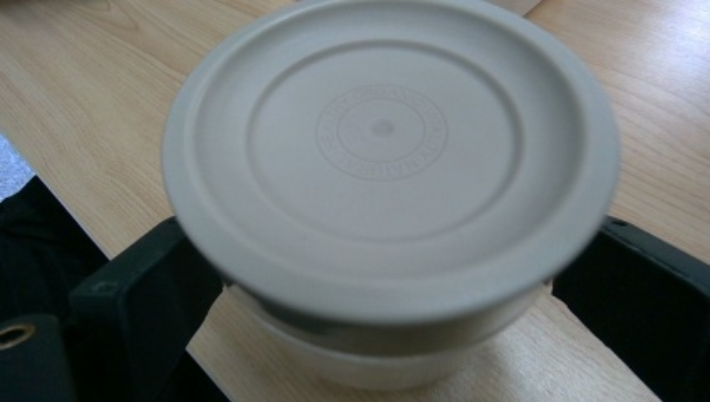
<question>How far does pixel <617, 243> lie from the point of view of this shot?
(a) 13 cm
(b) 7 cm
(c) 2 cm
(d) 4 cm</question>
<answer>b</answer>
<question>whether pixel <24, 134> is farther from the viewer than pixel <478, 382>
(a) No
(b) Yes</question>
<answer>b</answer>
<question>Depth reading at pixel <613, 57>?
(a) 20 cm
(b) 13 cm</question>
<answer>a</answer>
<question>Taking pixel <702, 248> as the closer one, how much farther is pixel <128, 139>?
(a) 3 cm
(b) 7 cm
(c) 5 cm
(d) 11 cm</question>
<answer>c</answer>
<question>Guess how far pixel <25, 283> is from the lens.
(a) 4 cm
(b) 9 cm
(c) 21 cm</question>
<answer>c</answer>
